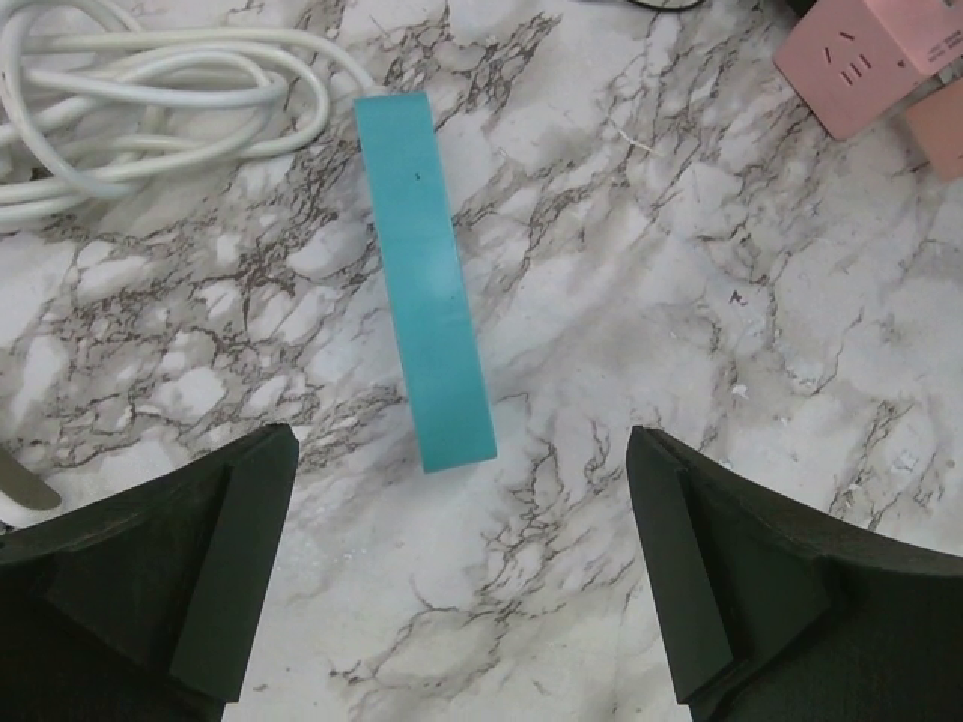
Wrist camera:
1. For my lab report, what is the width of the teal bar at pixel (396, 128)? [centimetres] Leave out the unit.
3.0
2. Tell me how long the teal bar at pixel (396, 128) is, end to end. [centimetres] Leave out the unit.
15.3
